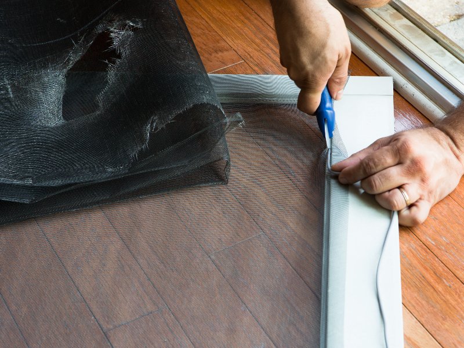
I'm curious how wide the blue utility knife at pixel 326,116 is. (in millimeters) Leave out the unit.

29

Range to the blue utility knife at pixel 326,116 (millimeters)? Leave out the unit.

1152

